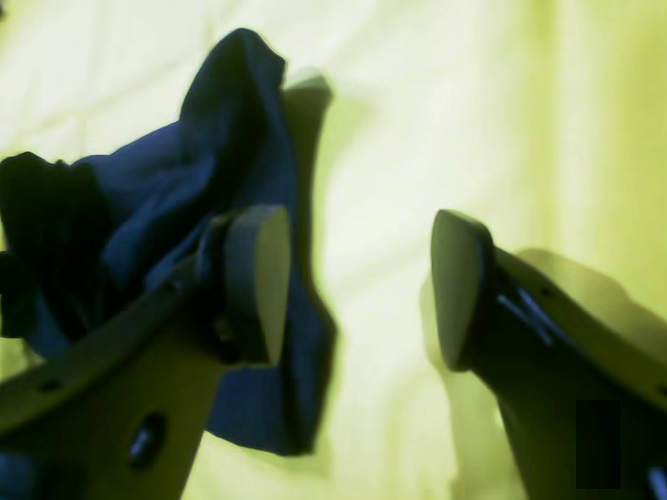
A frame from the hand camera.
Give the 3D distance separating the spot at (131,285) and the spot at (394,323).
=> That's roughly 21.9 cm.
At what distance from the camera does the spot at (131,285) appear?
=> Its depth is about 29.9 cm.
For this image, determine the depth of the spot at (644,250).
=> Approximately 12.8 cm.
